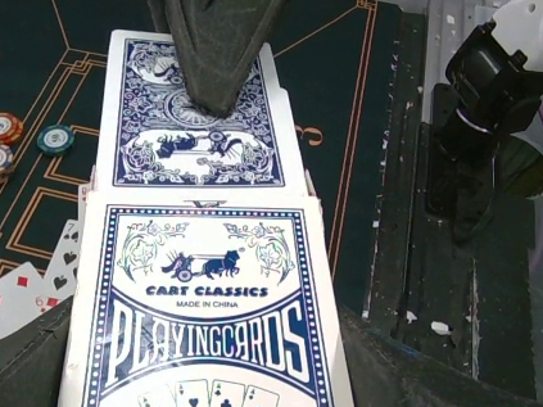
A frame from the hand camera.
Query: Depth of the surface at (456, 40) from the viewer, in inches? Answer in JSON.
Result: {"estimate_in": 29.1}
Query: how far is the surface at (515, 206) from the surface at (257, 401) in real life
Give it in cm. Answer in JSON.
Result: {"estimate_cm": 57.6}
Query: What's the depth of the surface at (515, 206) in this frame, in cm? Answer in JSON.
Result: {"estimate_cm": 58.4}
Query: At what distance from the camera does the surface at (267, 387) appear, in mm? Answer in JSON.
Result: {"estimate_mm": 81}
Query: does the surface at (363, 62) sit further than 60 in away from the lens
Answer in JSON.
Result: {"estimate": false}
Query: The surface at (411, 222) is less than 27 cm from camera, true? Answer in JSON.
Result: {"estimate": false}
